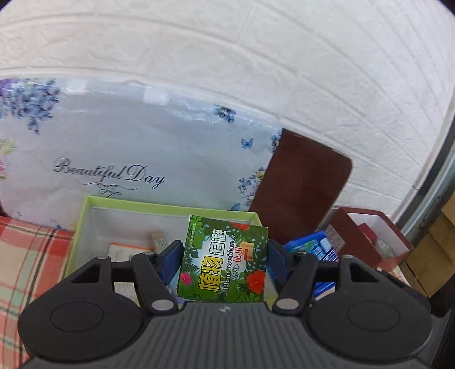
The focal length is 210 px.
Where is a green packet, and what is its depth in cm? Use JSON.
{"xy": [225, 255], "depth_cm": 13.5}
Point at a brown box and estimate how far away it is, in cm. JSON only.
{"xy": [345, 236], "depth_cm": 44.2}
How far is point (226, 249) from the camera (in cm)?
13.8
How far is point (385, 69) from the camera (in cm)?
28.1
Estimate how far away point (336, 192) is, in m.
0.416
